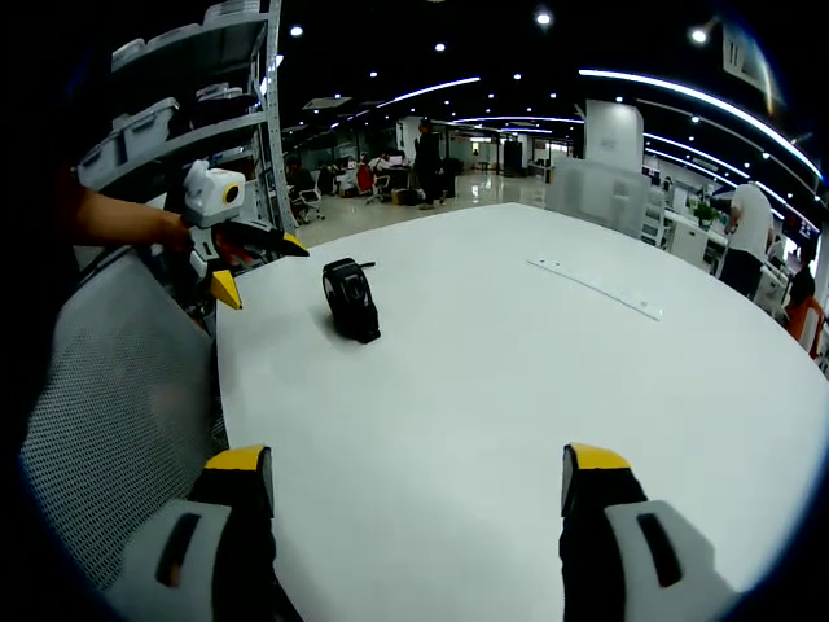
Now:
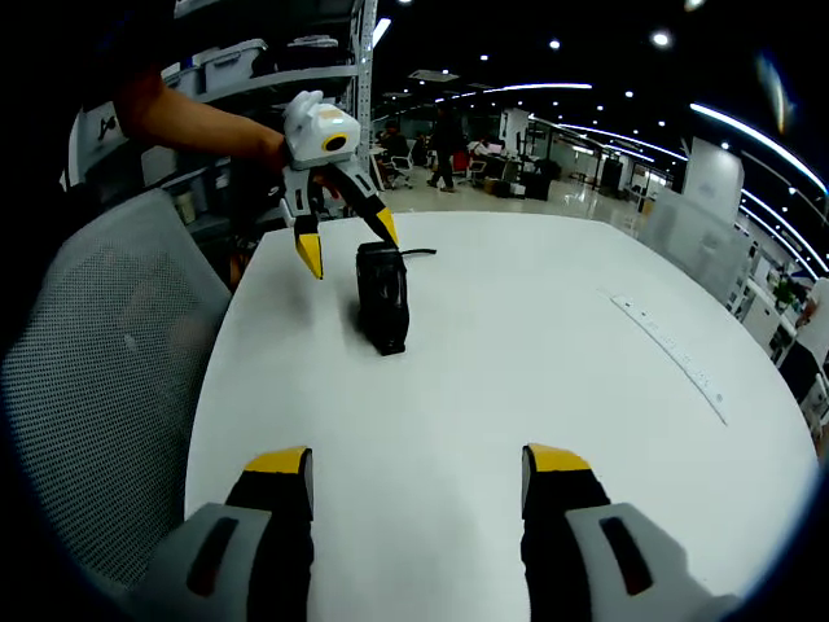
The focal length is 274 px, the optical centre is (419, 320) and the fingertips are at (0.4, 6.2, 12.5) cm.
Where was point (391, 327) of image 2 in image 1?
[366, 320]
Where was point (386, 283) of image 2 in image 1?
[355, 286]
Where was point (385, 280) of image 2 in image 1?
[354, 285]
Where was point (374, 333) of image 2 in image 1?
[353, 329]
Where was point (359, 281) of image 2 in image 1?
[328, 295]
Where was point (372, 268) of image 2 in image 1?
[342, 279]
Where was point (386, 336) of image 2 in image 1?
[364, 328]
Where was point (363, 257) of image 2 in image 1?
[331, 273]
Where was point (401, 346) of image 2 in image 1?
[377, 333]
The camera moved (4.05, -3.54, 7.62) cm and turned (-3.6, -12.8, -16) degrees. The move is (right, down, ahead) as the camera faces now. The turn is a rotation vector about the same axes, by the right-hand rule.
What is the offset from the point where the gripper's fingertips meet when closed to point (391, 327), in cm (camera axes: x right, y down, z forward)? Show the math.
Match in image 1: (366, 320)
Lens distortion: small
Without the rotation = (366, 320) rotated by (3.6, 12.8, 16) degrees = (431, 297)
Disparity in x = 431 - 391 = 40 px
Pixels from centre = 431 - 419 = 12 px
Depth = (focal length * move right - pixels from centre * move ahead) / disparity = (274 * 4.05 - 12 * 7.62) / 40 = (1109.7 - 91.44) / 40 = 1018.26 / 40 = 25.5 cm
Right of the camera = (x - centre x) * depth / focal length = (391 - 419) * 25.5 / 274 = -2.6 cm
Down from the camera = (y - centre y) * depth / focal length = (327 - 320) * 25.5 / 274 = 0.7 cm
From the fingertips = (right, down, depth) - fingertips = (-2.6, 0.7, 25.5) - (0.4, 6.2, 12.5) = (-3.0, -5.5, 13.0) cm
Between the fingers? no
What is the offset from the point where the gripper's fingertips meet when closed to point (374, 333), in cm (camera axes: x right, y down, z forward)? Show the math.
Match in image 1: (353, 329)
Lens distortion: small
Without the rotation = (353, 329) rotated by (3.6, 12.8, 16) degrees = (417, 302)
Disparity in x = 417 - 374 = 43 px
Pixels from centre = 417 - 419 = -2 px
Depth = (focal length * move right - pixels from centre * move ahead) / disparity = (274 * 4.05 - (-2) * 7.62) / 43 = (1109.7 - (-15.24)) / 43 = 1124.94 / 43 = 26.2 cm
Right of the camera = (x - centre x) * depth / focal length = (374 - 419) * 26.2 / 274 = -4.3 cm
Down from the camera = (y - centre y) * depth / focal length = (333 - 320) * 26.2 / 274 = 1.2 cm
From the fingertips = (right, down, depth) - fingertips = (-4.3, 1.2, 26.2) - (0.4, 6.2, 12.5) = (-4.7, -5.0, 13.7) cm
Between the fingers? no
